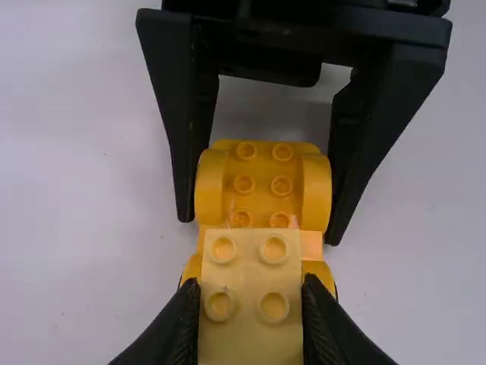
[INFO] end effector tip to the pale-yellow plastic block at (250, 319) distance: 1.3 cm
